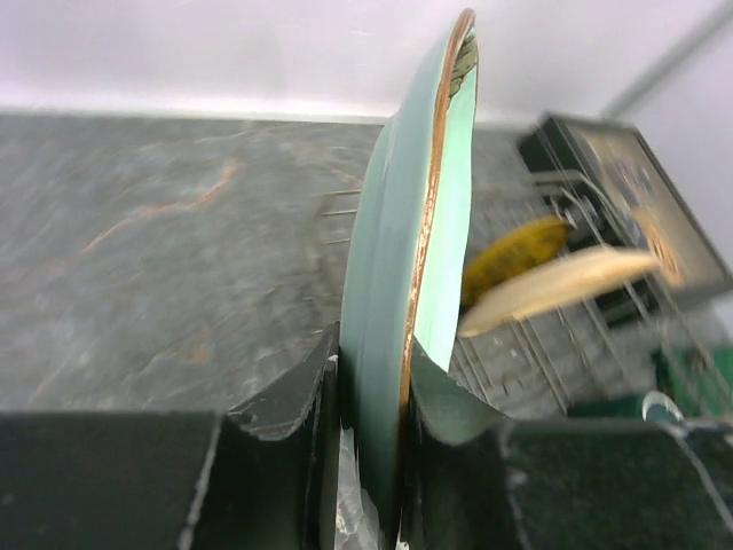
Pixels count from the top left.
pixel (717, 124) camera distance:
78 centimetres
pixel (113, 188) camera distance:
41 centimetres
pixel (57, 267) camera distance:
36 centimetres
